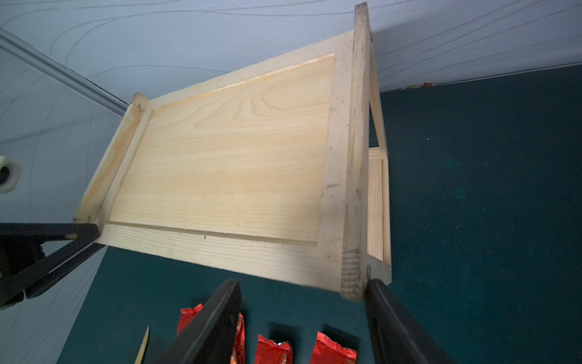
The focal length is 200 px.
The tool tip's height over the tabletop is 234mm.
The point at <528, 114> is 0mm above the tabletop.
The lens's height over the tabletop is 332mm.
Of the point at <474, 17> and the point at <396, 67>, the point at <396, 67> is lower.
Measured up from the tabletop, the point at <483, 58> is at 22mm.
